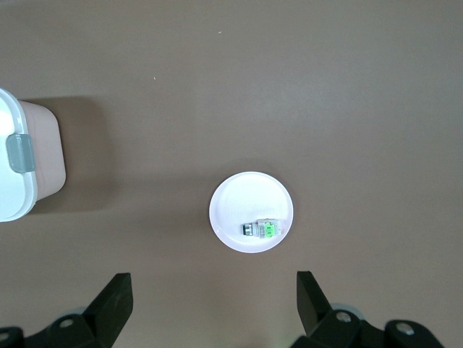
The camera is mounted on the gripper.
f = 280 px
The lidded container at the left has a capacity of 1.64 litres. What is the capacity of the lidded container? 1.64 litres
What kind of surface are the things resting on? They are on a plain, smooth, grey-brown surface.
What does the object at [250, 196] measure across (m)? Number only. 0.185
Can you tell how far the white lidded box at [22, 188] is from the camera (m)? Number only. 0.481
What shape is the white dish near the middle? Round
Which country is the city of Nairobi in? Kenya
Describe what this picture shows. A small white and green item sits on a round white dish, with part of a pale lidded container at the left and black gripper fingers along the bottom edge.
